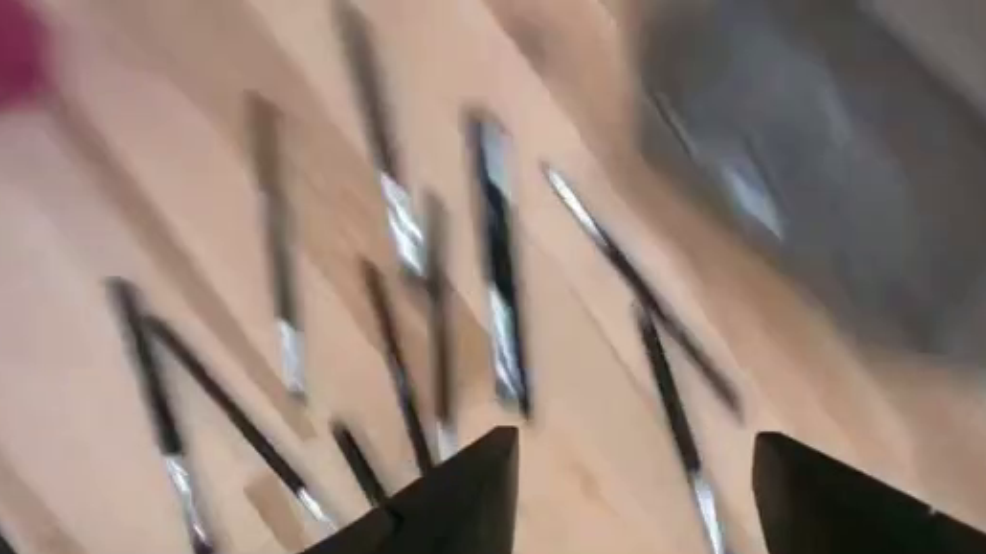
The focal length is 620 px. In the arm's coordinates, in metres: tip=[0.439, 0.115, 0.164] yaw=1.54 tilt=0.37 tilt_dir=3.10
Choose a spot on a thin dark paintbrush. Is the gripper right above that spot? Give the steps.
Thin dark paintbrush: pixel (123, 294)
Where the gripper would land: (601, 391)
Error right in the picture ≈ -0.218 m
Error up in the picture ≈ 0.043 m
Picture right, in the arm's axes = (cos(yaw), sin(yaw)) = (cos(1.54), sin(1.54)) = (0.031, 1.000)
Picture up, in the arm's axes = (-sin(yaw), cos(yaw)) = (-1.000, 0.031)
Move = error right × picture right + error up × picture up = -0.218 × (0.031, 1.000) + 0.043 × (-1.000, 0.031) = (-0.050, -0.217) m
New position = tip + move = (0.439, 0.115) + (-0.050, -0.217) = (0.389, -0.102) m
Length of the move = √((-0.050)² + (-0.217)²) = 0.223 m
Lined up (within 0.02 m)? 0.223 ≥ 0.02, so no
